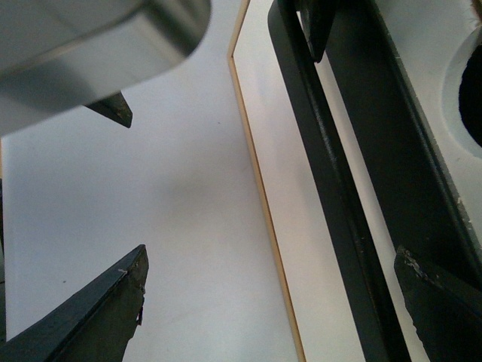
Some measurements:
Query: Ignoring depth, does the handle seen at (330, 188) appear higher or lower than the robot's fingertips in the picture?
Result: higher
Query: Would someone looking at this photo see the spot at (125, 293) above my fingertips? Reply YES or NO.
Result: NO
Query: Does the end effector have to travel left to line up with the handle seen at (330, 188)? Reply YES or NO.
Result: NO
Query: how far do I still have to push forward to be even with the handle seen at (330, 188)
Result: 0.6 cm
